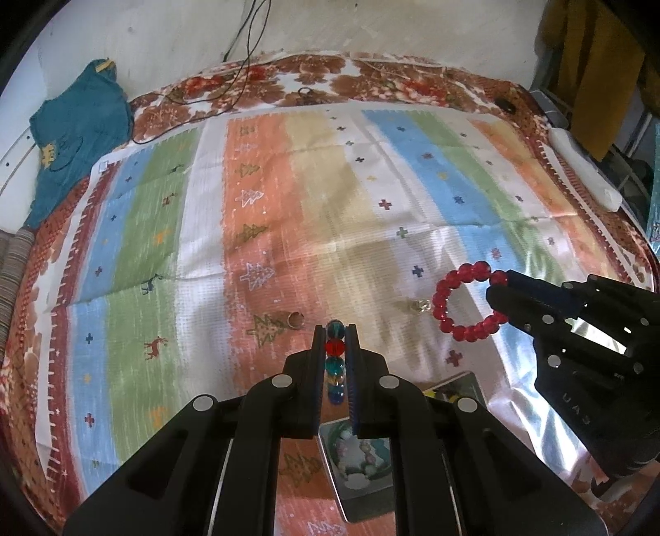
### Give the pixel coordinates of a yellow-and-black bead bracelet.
I can't answer that: there isn't a yellow-and-black bead bracelet in the photo.

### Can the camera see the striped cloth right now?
yes

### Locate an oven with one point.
I'd need a view that shows the oven, and this one doesn't.

